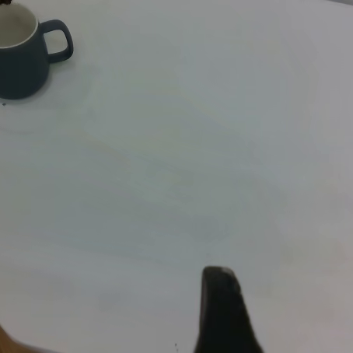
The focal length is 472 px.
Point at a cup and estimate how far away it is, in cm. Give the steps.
Position in the image: (6, 65)
Edges: (20, 3), (20, 98)
Apparent size = 98 - 3 = 95 px
True size ≈ 11.0 cm
Distance from the camera = focal length · true size / apparent size = 472 · 11.0 / 95 = 54.7 cm
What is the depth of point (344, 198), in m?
0.539
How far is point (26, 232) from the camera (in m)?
0.504
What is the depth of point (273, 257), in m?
0.500
